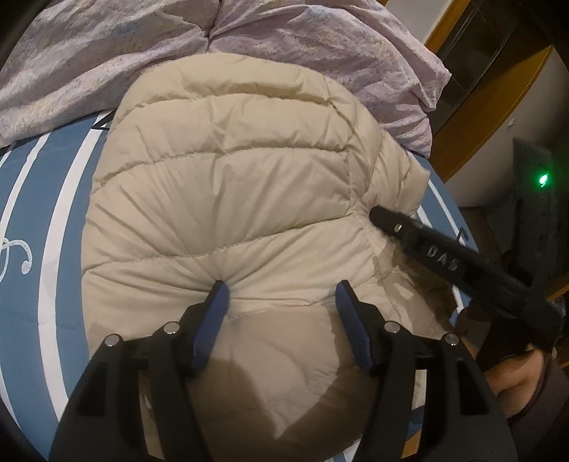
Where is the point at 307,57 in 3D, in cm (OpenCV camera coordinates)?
(3.6, -27.2, 26.0)

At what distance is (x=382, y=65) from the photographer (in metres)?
0.272

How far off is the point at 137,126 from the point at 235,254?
99 millimetres

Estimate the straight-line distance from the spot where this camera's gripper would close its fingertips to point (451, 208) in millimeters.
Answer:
503

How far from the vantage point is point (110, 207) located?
8.8 cm

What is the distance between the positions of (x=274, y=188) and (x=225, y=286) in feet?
0.187

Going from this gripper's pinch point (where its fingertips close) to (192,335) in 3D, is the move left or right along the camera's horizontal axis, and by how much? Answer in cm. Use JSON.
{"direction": "left", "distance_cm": 3.4}

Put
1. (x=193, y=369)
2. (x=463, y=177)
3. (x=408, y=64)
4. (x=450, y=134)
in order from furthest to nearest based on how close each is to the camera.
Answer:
(x=463, y=177) → (x=450, y=134) → (x=408, y=64) → (x=193, y=369)

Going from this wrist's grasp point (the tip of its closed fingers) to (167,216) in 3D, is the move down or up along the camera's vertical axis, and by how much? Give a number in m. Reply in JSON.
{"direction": "up", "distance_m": 0.042}

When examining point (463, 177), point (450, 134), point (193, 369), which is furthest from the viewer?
point (463, 177)

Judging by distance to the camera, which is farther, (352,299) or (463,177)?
(463,177)

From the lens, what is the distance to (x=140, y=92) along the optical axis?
0.335 ft

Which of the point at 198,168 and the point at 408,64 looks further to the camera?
the point at 408,64

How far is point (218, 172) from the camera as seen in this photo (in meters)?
0.105

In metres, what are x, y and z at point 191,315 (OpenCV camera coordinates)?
(-0.039, 0.035, 0.081)

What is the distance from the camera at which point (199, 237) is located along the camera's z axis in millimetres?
106

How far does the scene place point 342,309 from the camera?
0.100m

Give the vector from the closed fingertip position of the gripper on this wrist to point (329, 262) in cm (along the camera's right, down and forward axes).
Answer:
(2.6, -1.7, -0.7)

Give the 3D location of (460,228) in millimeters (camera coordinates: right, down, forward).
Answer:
(410, -8, 387)

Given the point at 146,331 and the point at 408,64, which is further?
the point at 408,64

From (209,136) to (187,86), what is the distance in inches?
1.83

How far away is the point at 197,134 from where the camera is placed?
0.336 ft

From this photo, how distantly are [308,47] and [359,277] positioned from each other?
33.5 centimetres

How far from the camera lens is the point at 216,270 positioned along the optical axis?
11.1cm

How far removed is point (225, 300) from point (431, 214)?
396mm

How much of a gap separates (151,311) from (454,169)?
1566 millimetres

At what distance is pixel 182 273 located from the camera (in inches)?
4.04
